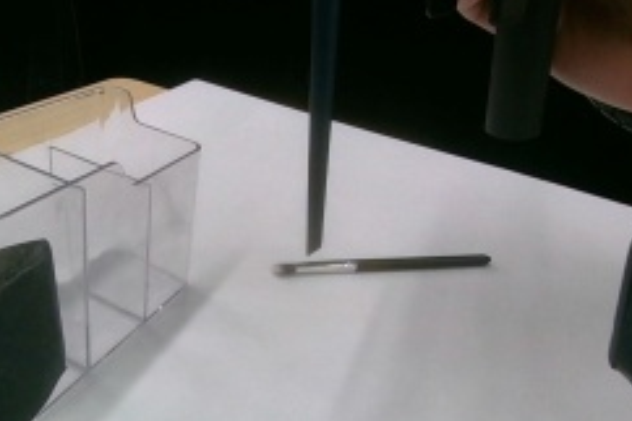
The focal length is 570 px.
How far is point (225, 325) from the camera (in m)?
0.295
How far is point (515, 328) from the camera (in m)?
0.332
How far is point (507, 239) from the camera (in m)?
0.423
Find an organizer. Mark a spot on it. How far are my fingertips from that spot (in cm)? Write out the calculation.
Where the fingertips would meet: pixel (331, 255), depth ~ 11.2 cm
Organizer: pixel (100, 202), depth ~ 21.6 cm
Ahead = object depth - fingertip depth = 21.6 - 11.2 = 10.4 cm
Right of the fingertips ~ -7.8 cm
Down from the fingertips ~ -1.4 cm
Distance = sqrt(ahead**2 + right**2 + down**2) = sqrt(10.4**2 + (-7.8)**2 + (-1.4)**2) = 13.1 cm
